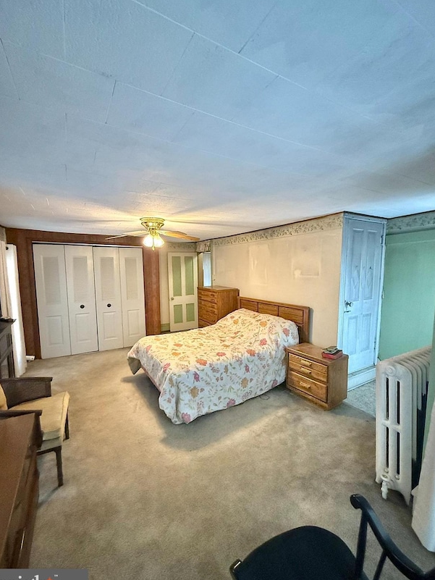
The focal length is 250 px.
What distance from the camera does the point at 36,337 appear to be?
14.9 ft

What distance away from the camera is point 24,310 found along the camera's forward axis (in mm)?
4408

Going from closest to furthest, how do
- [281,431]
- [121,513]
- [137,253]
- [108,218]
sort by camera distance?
[121,513]
[281,431]
[108,218]
[137,253]

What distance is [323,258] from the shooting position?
3395 millimetres

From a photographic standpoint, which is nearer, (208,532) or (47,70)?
(47,70)

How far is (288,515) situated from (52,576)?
4.39 feet

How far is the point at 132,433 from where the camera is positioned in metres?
2.54

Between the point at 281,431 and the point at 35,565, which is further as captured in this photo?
the point at 281,431

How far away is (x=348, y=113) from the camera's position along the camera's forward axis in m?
1.06

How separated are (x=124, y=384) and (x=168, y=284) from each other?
3.04 m

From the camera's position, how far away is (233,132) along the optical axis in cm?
122

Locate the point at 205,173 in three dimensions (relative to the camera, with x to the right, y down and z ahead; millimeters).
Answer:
(-83, -791, 1733)

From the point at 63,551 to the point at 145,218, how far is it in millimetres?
2751

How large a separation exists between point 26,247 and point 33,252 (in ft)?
0.45

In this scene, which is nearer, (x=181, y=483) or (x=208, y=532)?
(x=208, y=532)

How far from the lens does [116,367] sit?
4.24 meters

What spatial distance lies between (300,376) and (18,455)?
283cm

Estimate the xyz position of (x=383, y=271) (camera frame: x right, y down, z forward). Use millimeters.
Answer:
(2460, -278, 3737)

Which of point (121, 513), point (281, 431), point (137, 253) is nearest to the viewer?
point (121, 513)

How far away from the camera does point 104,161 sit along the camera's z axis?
1.54 metres

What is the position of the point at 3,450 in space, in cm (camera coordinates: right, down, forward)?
(-114, 86, 136)

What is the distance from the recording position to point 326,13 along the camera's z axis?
0.66 metres

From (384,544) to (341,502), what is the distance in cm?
106
